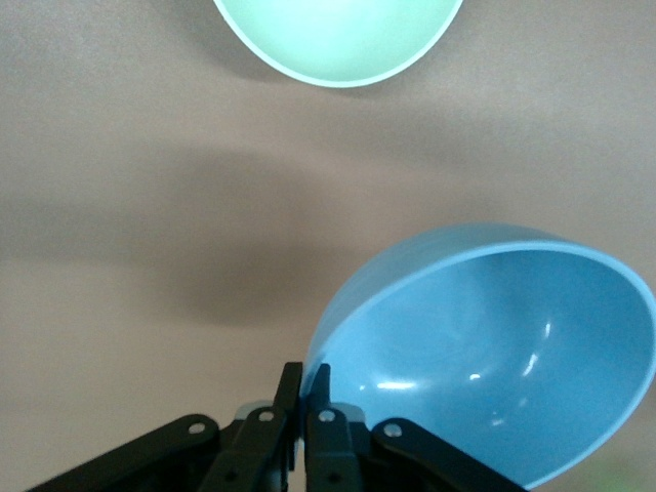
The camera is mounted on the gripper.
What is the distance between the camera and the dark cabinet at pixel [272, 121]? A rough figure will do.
I can't answer that: there isn't a dark cabinet in the photo.
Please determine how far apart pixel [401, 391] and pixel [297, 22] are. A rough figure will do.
8 inches.
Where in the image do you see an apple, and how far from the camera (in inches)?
This photo doesn't show any apple.
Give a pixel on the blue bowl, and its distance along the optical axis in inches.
[493, 350], 8 inches
